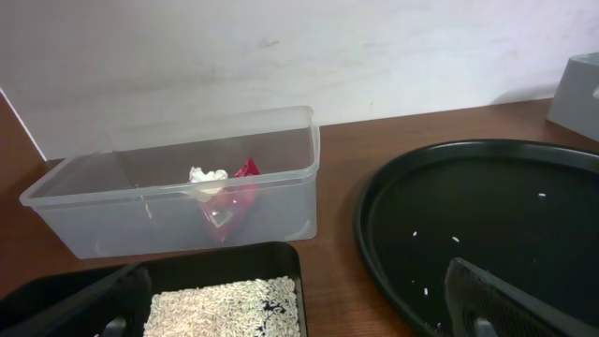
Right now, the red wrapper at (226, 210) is 227 millimeters from the gripper tips.
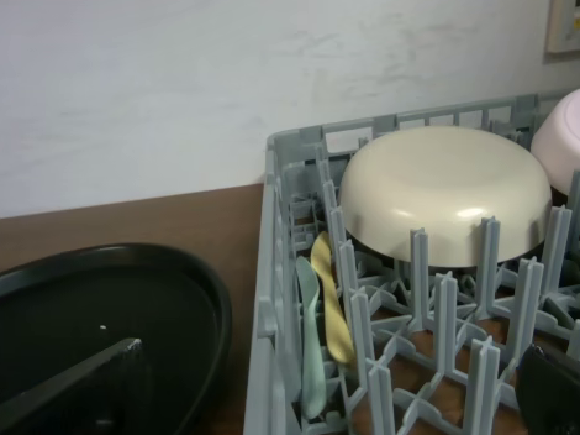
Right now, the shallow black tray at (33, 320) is 422 millimeters from the gripper tips.
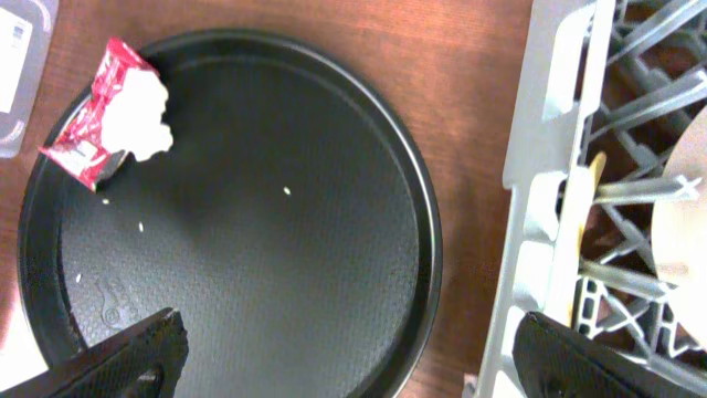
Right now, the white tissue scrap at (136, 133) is 275 millimeters from the gripper tips.
